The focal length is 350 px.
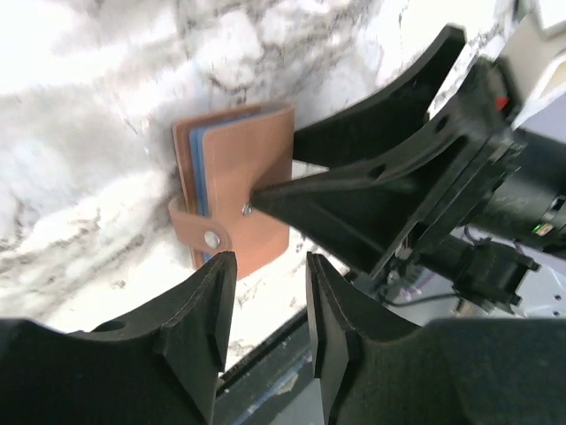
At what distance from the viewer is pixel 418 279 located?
0.56 meters

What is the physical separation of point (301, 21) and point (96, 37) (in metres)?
0.12

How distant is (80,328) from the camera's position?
192 mm

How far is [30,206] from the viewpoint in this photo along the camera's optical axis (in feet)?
0.50

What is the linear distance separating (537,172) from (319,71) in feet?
0.48

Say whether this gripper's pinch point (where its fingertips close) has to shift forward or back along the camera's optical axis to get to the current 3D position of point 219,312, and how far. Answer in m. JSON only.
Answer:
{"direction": "back", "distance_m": 0.038}

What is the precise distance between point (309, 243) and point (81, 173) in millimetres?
204

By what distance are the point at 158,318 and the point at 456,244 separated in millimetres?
485

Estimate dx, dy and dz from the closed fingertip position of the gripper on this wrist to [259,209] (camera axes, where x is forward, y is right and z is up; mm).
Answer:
(55, -9, 23)

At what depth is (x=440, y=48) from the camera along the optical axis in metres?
0.17

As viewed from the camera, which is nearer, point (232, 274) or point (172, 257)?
point (232, 274)

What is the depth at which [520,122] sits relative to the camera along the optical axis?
0.14 m

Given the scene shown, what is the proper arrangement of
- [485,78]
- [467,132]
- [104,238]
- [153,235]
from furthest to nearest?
[153,235]
[104,238]
[485,78]
[467,132]

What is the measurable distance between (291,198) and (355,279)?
10.57 inches

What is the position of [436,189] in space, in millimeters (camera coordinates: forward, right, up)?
(142, 62, 11)

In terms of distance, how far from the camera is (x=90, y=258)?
0.593ft

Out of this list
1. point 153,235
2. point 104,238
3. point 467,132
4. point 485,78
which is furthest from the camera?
point 153,235

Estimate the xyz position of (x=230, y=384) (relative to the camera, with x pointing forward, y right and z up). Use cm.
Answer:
(33.2, -5.3, -16.1)

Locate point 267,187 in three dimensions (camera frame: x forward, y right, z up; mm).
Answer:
(203, -11, 17)

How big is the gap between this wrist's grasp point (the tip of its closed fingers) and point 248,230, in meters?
0.07

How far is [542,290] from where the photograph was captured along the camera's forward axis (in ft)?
1.32

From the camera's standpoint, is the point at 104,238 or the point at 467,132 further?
the point at 104,238

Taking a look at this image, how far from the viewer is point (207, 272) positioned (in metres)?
0.12

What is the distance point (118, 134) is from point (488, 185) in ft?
0.55

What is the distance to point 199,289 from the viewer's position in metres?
0.10

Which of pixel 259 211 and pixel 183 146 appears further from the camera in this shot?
pixel 259 211

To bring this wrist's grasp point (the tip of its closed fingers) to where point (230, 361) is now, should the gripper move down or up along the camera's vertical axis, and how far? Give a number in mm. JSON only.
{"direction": "down", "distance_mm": 111}
